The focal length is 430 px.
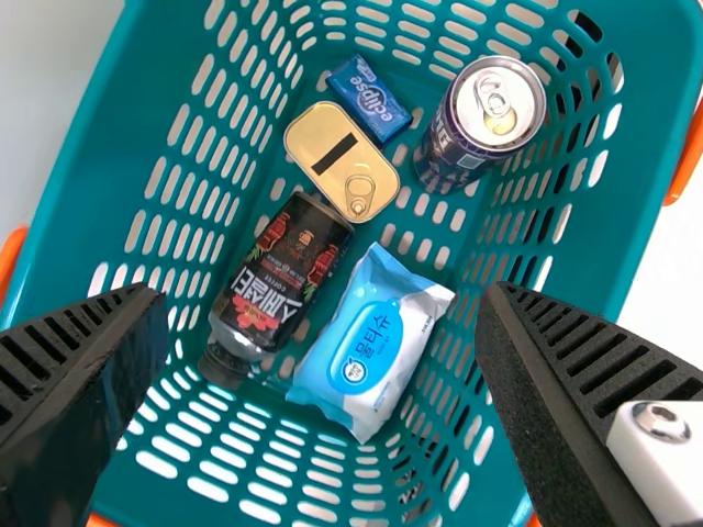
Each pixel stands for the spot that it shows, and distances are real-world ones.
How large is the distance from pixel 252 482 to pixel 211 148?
0.224m

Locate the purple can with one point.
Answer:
[480, 125]

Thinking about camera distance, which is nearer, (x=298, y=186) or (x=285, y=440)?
(x=285, y=440)

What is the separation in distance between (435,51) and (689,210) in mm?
214

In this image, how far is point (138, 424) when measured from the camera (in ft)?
0.907

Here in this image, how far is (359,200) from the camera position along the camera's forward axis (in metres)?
0.346

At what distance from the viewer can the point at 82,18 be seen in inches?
10.53

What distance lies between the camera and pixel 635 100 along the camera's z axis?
224 mm

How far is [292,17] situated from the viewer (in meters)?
0.323

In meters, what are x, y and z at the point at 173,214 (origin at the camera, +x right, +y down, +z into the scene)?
(-0.118, -0.028, 0.282)

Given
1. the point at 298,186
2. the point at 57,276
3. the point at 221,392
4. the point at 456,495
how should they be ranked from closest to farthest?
the point at 57,276, the point at 456,495, the point at 221,392, the point at 298,186

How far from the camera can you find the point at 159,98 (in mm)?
225

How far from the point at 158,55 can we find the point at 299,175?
0.186 meters

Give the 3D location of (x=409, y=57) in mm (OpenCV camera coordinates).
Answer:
(50, -171, 367)

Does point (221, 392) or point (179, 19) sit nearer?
point (179, 19)

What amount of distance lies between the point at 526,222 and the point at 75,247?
268 mm

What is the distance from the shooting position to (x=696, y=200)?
0.256m

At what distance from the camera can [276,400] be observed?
0.382 meters
